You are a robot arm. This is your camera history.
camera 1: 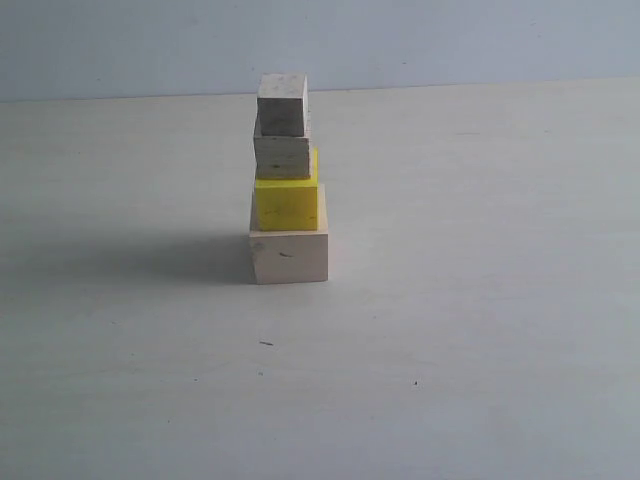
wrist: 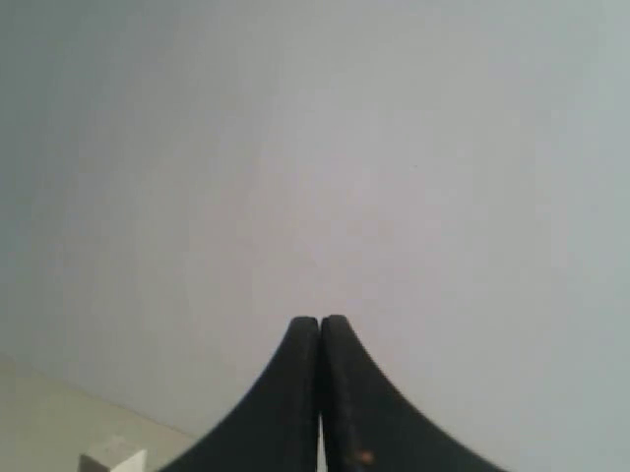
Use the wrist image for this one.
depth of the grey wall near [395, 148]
658 millimetres
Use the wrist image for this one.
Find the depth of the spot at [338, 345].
99 millimetres
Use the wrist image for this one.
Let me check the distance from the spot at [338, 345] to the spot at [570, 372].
631 millimetres
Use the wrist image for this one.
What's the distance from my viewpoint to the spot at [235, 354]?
792 millimetres
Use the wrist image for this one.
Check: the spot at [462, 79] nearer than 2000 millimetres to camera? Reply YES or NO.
YES
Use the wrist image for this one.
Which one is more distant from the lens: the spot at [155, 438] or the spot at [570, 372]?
the spot at [155, 438]
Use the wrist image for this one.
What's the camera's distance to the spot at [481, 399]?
660 millimetres
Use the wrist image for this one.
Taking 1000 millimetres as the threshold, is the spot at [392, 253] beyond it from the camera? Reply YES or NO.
NO
